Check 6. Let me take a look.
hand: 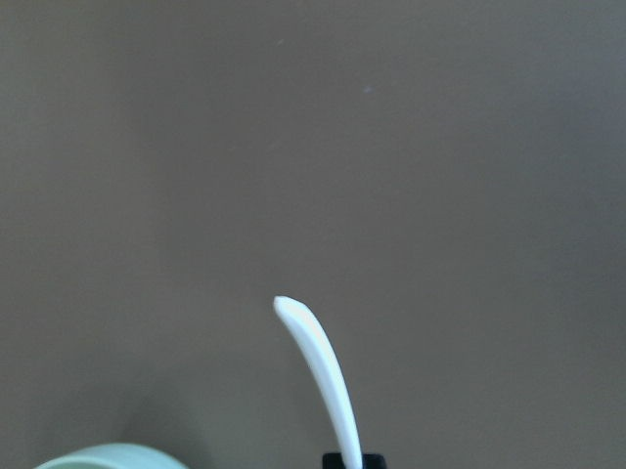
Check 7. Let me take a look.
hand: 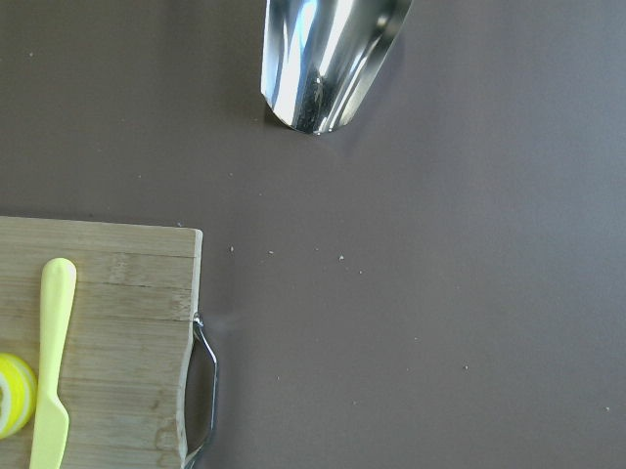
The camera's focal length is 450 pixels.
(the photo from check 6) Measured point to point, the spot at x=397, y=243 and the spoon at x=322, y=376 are 8.6 centimeters apart.
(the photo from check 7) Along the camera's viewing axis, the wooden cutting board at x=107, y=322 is 31.3 centimeters out.
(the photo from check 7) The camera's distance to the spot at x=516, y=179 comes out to 33.5 centimeters.
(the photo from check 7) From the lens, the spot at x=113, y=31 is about 33.7 centimeters away.
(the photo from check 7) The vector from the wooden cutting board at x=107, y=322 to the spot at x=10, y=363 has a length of 6.8 centimeters.
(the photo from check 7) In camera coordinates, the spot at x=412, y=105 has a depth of 33.6 centimeters.
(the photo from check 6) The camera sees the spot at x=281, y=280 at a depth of 25.7 centimeters.
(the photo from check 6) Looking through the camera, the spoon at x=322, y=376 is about 25.3 centimeters away.
